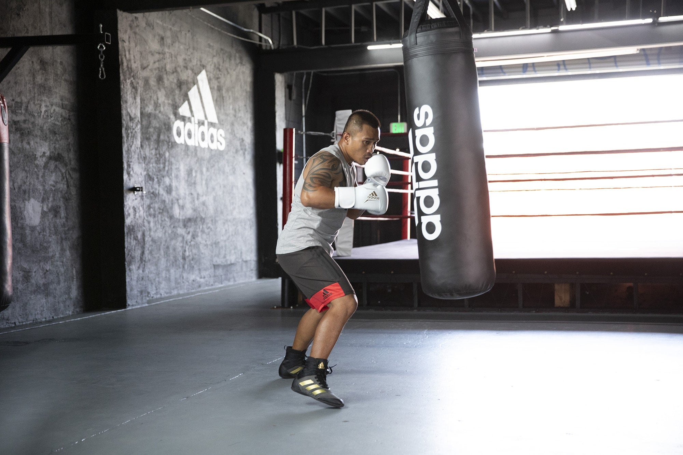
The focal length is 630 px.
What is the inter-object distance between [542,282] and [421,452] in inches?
119

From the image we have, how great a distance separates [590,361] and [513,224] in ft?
17.8

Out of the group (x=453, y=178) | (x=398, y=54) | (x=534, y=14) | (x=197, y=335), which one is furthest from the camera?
(x=534, y=14)

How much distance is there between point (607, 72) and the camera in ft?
26.9

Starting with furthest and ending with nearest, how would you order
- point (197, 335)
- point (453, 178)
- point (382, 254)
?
point (382, 254), point (197, 335), point (453, 178)

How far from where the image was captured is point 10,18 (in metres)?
4.68

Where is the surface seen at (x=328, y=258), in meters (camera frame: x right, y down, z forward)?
(-0.06, 0.13, 2.68)

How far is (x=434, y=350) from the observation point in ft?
11.5

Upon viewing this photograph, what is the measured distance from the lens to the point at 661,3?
5621 mm

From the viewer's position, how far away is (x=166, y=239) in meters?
6.29

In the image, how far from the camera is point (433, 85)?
246 cm

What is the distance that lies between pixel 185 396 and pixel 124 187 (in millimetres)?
3281

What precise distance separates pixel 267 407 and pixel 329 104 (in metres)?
7.66

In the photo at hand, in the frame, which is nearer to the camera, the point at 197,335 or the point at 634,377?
the point at 634,377

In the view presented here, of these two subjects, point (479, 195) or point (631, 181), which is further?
point (631, 181)

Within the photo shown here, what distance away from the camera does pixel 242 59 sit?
7.98 meters

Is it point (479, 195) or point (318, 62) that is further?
point (318, 62)

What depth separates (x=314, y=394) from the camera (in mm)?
2453

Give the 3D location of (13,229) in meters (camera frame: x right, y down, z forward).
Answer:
(-2.40, 0.01, 4.60)

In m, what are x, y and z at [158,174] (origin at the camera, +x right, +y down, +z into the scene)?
(-1.79, -0.51, 6.15)

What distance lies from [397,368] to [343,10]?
668 cm

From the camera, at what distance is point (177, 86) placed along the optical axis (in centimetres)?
655

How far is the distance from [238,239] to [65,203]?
285 centimetres
